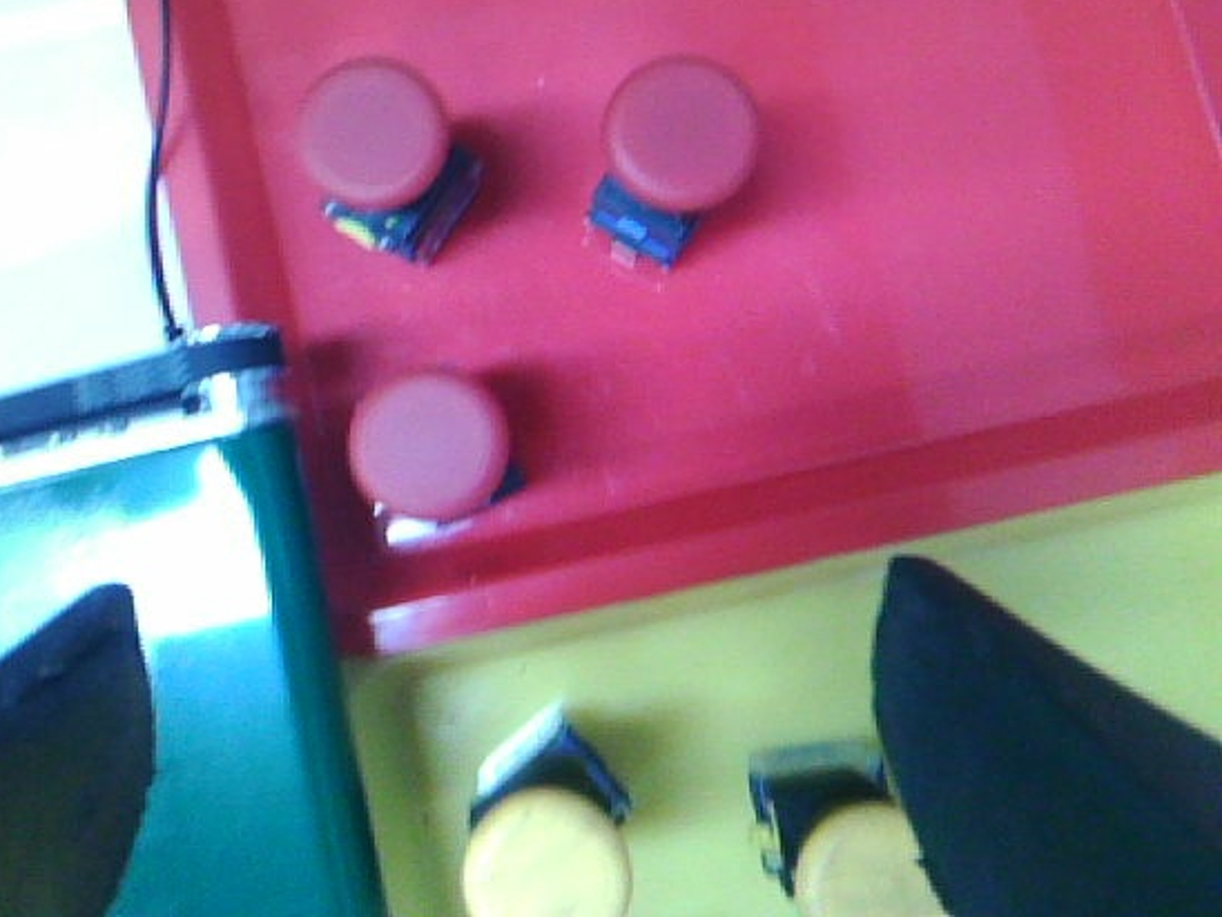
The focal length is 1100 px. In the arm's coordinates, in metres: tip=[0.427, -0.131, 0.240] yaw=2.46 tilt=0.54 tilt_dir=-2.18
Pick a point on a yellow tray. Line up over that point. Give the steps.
Yellow tray: at (690, 681)
Spot straight below the gripper: (559, 594)
Gap right in the image ≈ 0.037 m
Gap up in the image ≈ -0.027 m
Image right, in the arm's axes = (cos(yaw), sin(yaw)) = (cos(2.46), sin(2.46)) = (-0.777, 0.630)
Image up, in the arm's axes = (-sin(yaw), cos(yaw)) = (-0.630, -0.777)
Move = gap right × image right + gap up × image up = 0.037 × (-0.777, 0.630) + (-0.027) × (-0.630, -0.777) = (-0.012, 0.044) m
Target = tip + move = (0.427, -0.131) + (-0.012, 0.044) = (0.415, -0.087) m
Length of the move = √((-0.012)² + 0.044²) = 0.046 m
Lined up to begin with (within 0.02 m)? 0.046 ≥ 0.02, so no
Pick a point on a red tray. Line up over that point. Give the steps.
Red tray: at (946, 320)
Spot straight below the gripper: (559, 594)
Gap right in the image ≈ 0.118 m
Gap up in the image ≈ 0.077 m
Image right, in the arm's axes = (cos(yaw), sin(yaw)) = (cos(2.46), sin(2.46)) = (-0.777, 0.630)
Image up, in the arm's axes = (-sin(yaw), cos(yaw)) = (-0.630, -0.777)
Move = gap right × image right + gap up × image up = 0.118 × (-0.777, 0.630) + 0.077 × (-0.630, -0.777) = (-0.140, 0.015) m
Target = tip + move = (0.427, -0.131) + (-0.140, 0.015) = (0.287, -0.116) m
Length of the move = √((-0.140)² + 0.015²) = 0.141 m
Lined up to begin with (within 0.02 m)? 0.141 ≥ 0.02, so no
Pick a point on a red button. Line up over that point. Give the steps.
Red button: at (371, 114)
Spot straight below the gripper: (559, 594)
Gap right in the image ≈ -0.041 m
Gap up in the image ≈ 0.117 m
Image right, in the arm's axes = (cos(yaw), sin(yaw)) = (cos(2.46), sin(2.46)) = (-0.777, 0.630)
Image up, in the arm's axes = (-sin(yaw), cos(yaw)) = (-0.630, -0.777)
Move = gap right × image right + gap up × image up = -0.041 × (-0.777, 0.630) + 0.117 × (-0.630, -0.777) = (-0.042, -0.117) m
Target = tip + move = (0.427, -0.131) + (-0.042, -0.117) = (0.385, -0.248) m
Length of the move = √((-0.042)² + (-0.117)²) = 0.124 m
Lined up to begin with (within 0.02 m)? 0.124 ≥ 0.02, so no
